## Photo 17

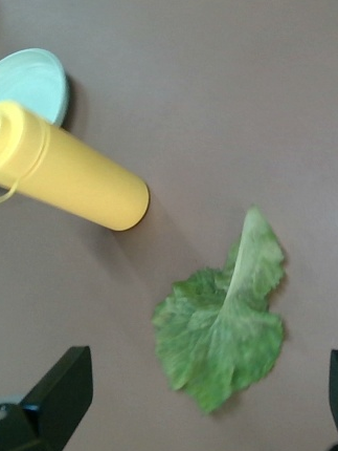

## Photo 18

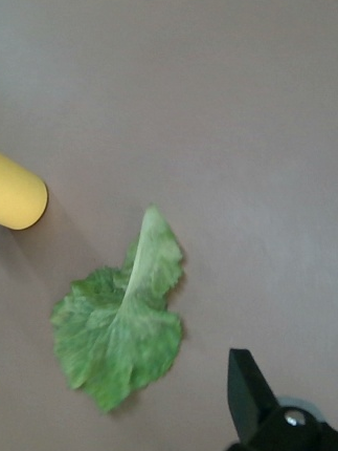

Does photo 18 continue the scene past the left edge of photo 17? No.
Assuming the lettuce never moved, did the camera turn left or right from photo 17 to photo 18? Right.
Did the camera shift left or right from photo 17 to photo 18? Right.
